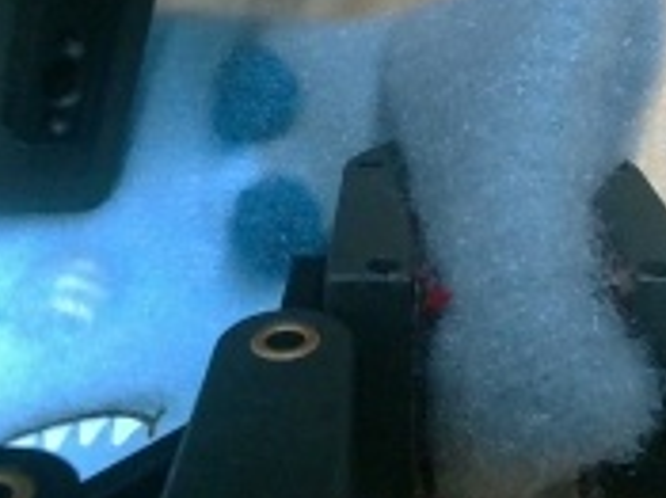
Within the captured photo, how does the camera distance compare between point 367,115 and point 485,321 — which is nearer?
point 485,321

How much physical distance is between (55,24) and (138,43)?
0.011 m

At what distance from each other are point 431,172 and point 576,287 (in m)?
0.022

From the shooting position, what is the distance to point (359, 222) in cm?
8.3

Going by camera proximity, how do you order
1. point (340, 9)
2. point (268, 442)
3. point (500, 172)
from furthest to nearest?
point (340, 9) > point (500, 172) > point (268, 442)

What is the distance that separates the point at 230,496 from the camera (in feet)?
0.182

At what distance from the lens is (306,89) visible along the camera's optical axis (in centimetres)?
10.0

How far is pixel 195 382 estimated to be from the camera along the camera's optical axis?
9.8 cm

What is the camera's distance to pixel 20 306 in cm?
10.3

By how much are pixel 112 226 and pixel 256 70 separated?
0.026m

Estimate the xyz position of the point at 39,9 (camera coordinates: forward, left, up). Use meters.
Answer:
(0.098, 0.034, 0.028)

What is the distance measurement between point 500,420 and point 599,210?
2.5cm

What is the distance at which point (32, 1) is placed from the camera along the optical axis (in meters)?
0.099

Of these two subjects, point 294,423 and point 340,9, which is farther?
point 340,9

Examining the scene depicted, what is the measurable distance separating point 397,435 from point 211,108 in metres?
0.047

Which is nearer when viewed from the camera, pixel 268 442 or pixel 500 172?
pixel 268 442

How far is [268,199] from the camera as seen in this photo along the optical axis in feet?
0.325

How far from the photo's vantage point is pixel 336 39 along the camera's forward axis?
10.2 cm

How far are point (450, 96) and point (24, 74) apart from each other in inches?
2.06

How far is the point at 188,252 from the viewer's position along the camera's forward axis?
0.101 m

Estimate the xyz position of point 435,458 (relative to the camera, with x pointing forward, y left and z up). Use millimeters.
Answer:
(80, -10, -20)

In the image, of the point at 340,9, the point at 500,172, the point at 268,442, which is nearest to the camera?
the point at 268,442

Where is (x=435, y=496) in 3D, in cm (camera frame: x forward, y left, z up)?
(8.4, -1.0, -2.5)
